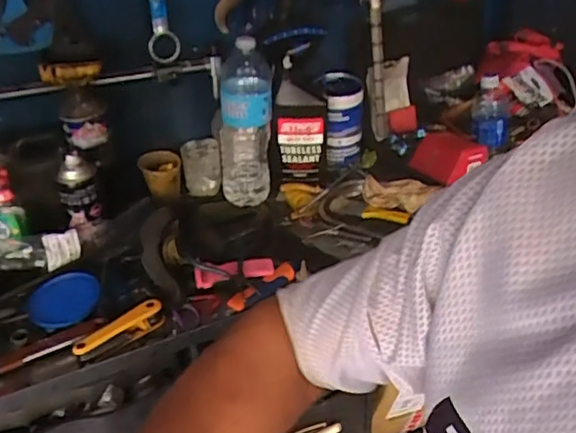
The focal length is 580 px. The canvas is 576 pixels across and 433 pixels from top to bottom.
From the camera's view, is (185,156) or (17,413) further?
(185,156)

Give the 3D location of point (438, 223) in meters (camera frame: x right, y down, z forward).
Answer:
(0.080, 0.004, 0.309)

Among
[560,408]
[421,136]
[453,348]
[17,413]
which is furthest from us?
[421,136]

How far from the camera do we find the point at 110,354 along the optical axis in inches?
31.23

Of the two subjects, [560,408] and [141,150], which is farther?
[141,150]

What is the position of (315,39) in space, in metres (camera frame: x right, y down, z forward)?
(0.052, -0.337, 1.116)

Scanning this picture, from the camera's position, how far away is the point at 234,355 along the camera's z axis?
1.313 ft

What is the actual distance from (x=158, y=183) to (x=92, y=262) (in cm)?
20.9

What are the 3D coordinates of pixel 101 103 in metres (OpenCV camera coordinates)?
(-0.330, -0.201, 1.035)

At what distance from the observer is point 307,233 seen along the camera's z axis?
98.8cm

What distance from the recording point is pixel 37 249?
0.910 metres

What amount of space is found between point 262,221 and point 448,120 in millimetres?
474

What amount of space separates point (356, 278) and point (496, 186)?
133 mm

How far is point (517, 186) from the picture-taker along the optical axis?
0.896 ft

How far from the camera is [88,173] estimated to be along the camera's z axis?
955 mm

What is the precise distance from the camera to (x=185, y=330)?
81.5 centimetres

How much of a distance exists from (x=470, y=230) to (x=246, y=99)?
77.3 centimetres

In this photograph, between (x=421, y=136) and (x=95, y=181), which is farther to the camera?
(x=421, y=136)

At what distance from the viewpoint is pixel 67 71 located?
2.989 feet

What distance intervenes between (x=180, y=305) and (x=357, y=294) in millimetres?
549

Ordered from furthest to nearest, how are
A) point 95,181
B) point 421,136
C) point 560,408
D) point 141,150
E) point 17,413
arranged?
point 421,136 → point 141,150 → point 95,181 → point 17,413 → point 560,408

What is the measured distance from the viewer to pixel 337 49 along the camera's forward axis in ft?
3.892

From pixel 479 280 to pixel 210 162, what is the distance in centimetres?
90.9
